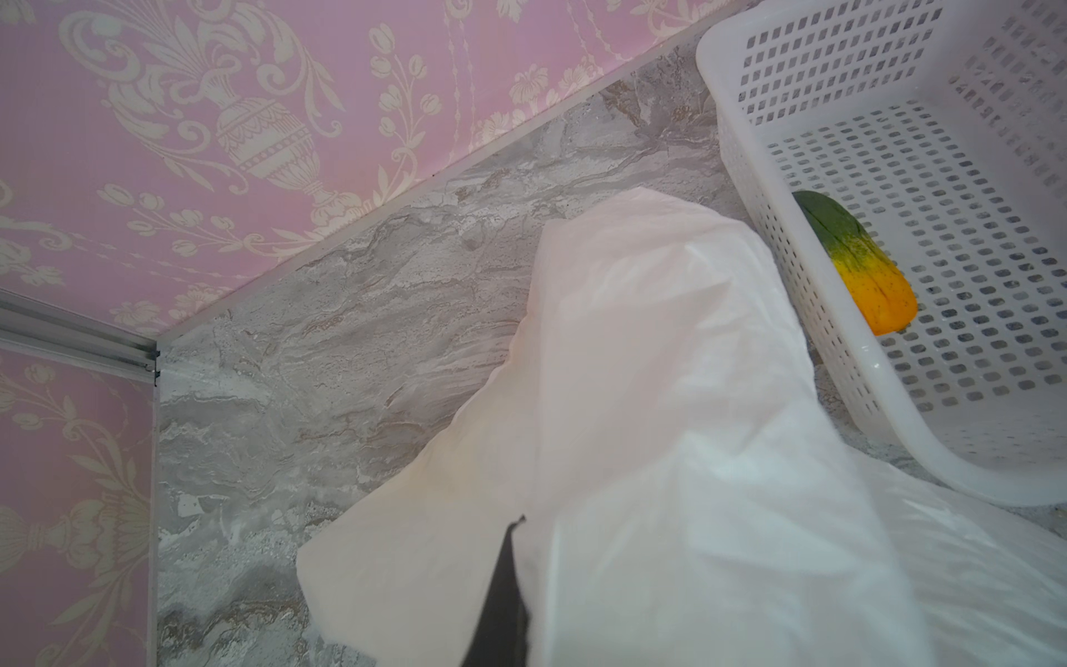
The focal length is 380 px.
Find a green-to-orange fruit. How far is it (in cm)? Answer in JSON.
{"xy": [876, 283], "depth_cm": 26.3}
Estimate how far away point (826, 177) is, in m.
0.35
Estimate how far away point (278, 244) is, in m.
0.48
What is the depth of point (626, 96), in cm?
44.7
